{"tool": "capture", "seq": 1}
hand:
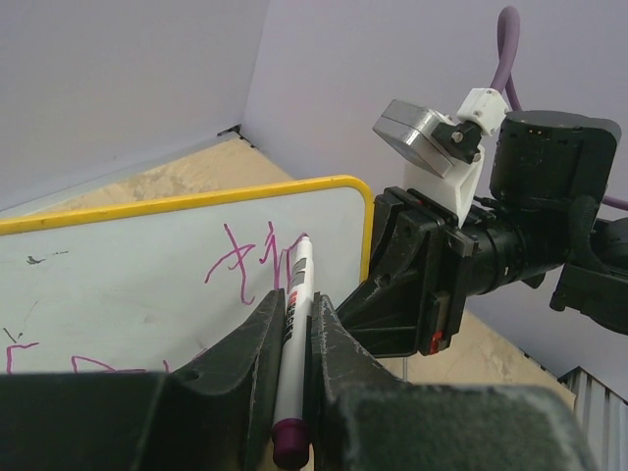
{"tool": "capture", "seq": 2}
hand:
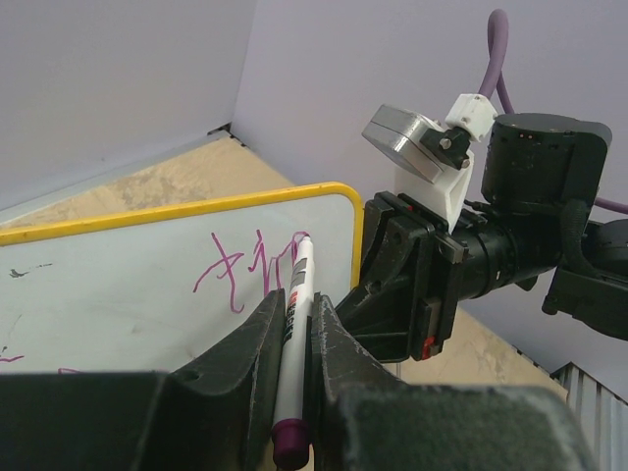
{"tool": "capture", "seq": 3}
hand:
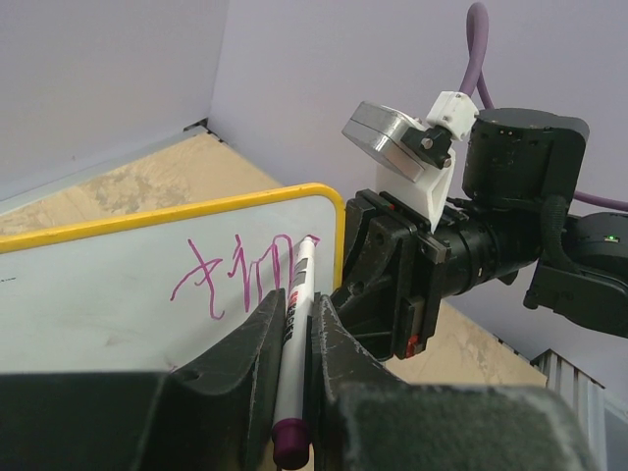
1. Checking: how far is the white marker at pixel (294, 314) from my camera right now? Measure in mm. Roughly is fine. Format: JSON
{"answer_mm": 135}
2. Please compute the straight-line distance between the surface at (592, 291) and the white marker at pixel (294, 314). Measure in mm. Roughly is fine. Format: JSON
{"answer_mm": 189}
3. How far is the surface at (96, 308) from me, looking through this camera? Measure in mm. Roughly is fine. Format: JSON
{"answer_mm": 166}
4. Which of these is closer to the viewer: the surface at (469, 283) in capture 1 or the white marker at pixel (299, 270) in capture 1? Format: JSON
{"answer": "white marker at pixel (299, 270) in capture 1"}
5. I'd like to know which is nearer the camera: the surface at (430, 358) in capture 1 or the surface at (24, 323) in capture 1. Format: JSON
{"answer": "surface at (24, 323) in capture 1"}
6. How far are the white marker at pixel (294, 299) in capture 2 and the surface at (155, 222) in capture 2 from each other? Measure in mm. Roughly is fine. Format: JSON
{"answer_mm": 77}
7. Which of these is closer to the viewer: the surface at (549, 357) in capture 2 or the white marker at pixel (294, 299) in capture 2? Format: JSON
{"answer": "white marker at pixel (294, 299) in capture 2"}
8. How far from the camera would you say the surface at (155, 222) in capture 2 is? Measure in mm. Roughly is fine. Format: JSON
{"answer_mm": 173}
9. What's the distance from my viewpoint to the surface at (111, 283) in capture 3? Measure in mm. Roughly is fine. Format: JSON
{"answer_mm": 166}
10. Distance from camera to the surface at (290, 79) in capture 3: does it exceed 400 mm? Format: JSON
{"answer": true}
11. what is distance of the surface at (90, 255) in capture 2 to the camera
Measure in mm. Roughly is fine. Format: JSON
{"answer_mm": 164}
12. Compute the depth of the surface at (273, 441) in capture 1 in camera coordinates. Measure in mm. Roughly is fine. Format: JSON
{"answer_mm": 88}
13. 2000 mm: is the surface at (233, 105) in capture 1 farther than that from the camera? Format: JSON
{"answer": false}
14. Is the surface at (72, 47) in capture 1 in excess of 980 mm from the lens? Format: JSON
{"answer": false}
